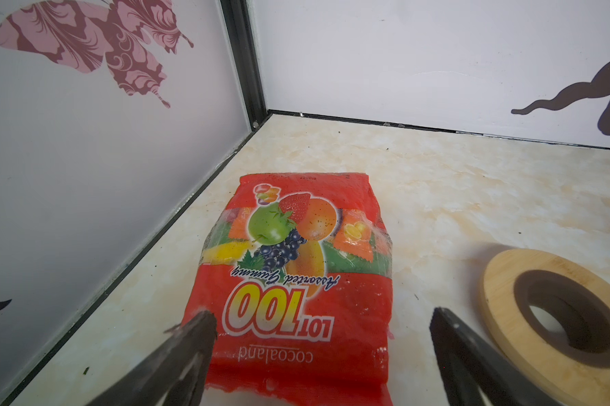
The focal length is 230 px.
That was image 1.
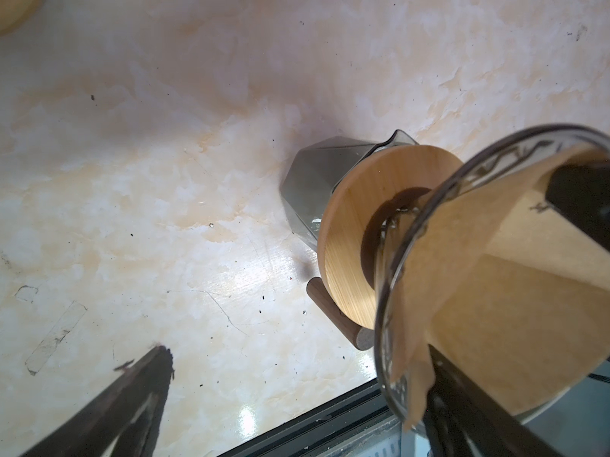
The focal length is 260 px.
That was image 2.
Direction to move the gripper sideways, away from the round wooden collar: left.
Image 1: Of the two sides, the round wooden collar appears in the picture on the right.
